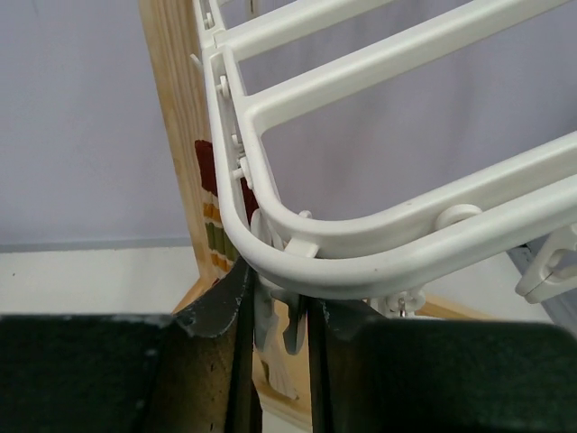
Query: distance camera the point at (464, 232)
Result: Approx. 0.098 meters
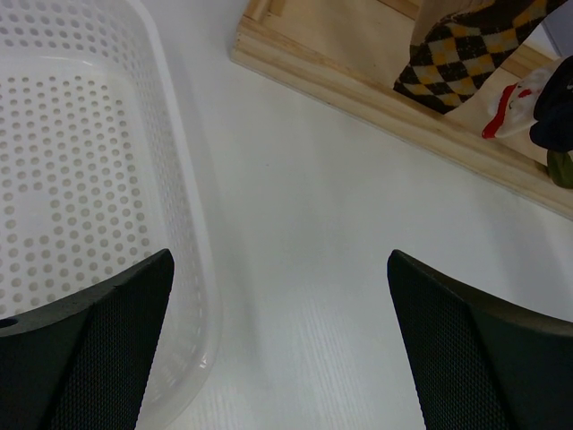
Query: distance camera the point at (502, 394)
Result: Approx. 0.072 meters
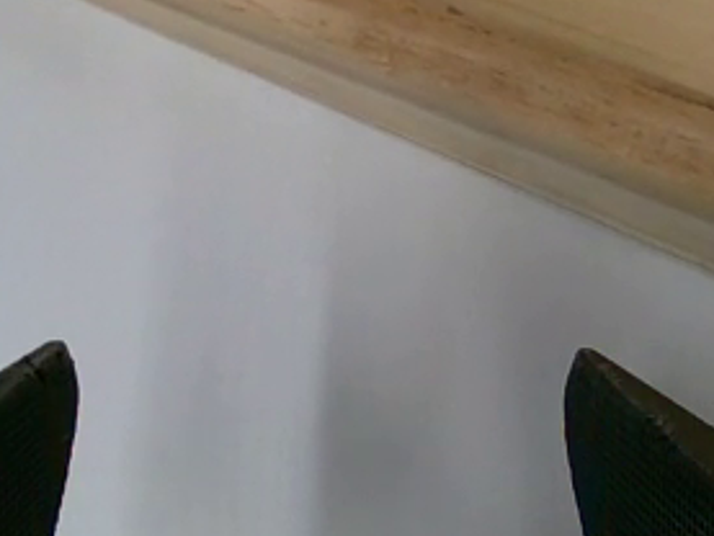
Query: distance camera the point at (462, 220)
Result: Approx. 0.219 meters
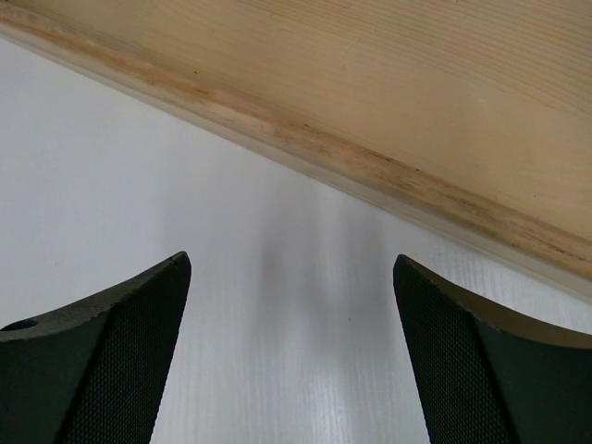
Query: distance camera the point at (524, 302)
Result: Approx. 0.204 meters
